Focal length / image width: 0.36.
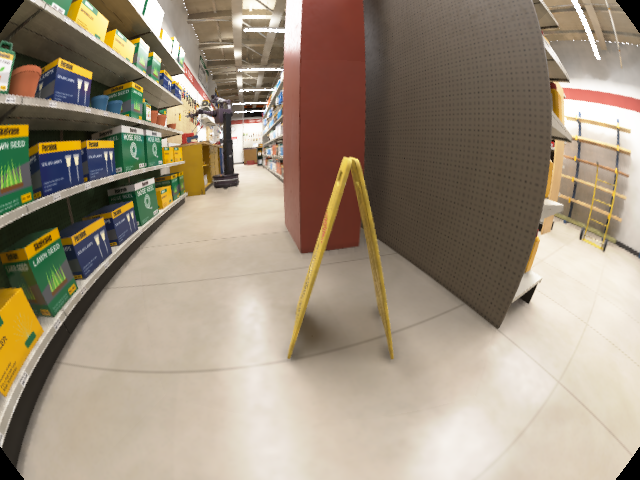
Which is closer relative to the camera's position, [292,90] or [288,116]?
[292,90]

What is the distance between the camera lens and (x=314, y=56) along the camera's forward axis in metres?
1.006

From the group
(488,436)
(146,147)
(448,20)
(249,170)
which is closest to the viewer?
(488,436)

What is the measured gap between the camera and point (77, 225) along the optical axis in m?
0.807

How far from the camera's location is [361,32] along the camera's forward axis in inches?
39.37

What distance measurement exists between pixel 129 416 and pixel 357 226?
1519 mm

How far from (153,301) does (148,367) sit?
0.433 metres

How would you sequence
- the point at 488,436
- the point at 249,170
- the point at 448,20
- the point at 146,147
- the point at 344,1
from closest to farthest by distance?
the point at 488,436 → the point at 448,20 → the point at 344,1 → the point at 146,147 → the point at 249,170

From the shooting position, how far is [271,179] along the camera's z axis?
5010 mm

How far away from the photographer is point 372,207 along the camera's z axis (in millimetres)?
1713

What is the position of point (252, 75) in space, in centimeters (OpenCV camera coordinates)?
(-263.9, -643.1, 709.8)

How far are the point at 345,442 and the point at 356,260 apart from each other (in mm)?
1037

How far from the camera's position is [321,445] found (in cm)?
40.9

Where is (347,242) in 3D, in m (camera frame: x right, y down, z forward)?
(0.182, 0.017, 1.511)

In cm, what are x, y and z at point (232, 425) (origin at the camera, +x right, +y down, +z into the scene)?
(-23.4, 49.6, 44.1)

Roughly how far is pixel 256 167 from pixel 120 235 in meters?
8.634

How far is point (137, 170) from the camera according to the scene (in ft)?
4.513

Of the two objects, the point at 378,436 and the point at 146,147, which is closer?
the point at 378,436

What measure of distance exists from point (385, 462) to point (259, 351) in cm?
53.7

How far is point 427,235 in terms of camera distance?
1.168 metres

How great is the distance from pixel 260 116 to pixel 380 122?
1360.0 cm

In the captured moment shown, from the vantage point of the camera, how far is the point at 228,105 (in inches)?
145.69
